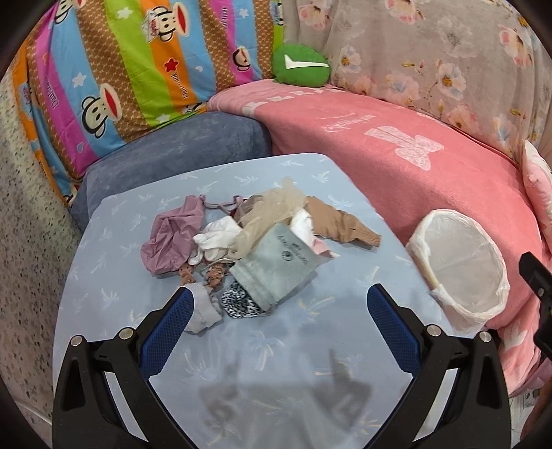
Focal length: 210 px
> How far away from the viewer does the point at 414,133 sit (mm)? Just the number.
580
> Estimate the distance that separates the point at 141,214 and the point at 336,218. In mm, please. Just the number.
402
> Range to the point at 203,276 (mm)? Just the number.
291
> what is distance of the point at 241,156 to the camera
In mm, please. Just the number.
765
